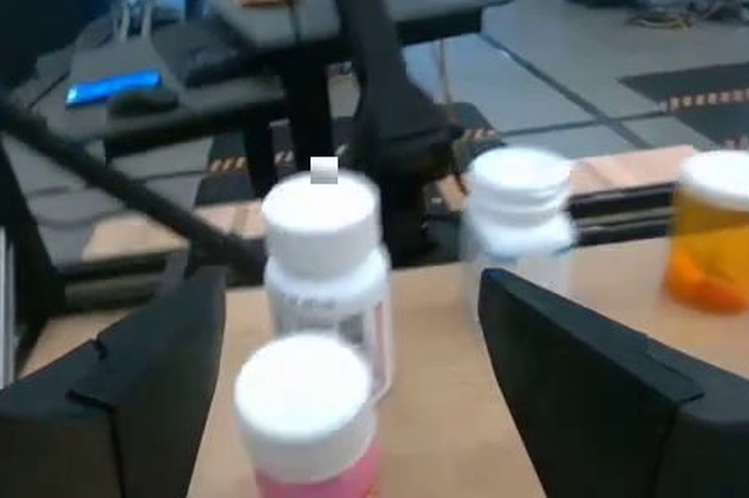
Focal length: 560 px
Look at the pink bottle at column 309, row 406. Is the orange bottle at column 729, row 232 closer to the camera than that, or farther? farther
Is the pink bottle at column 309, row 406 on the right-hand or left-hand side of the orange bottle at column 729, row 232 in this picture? left
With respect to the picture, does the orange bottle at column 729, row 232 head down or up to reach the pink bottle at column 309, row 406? down
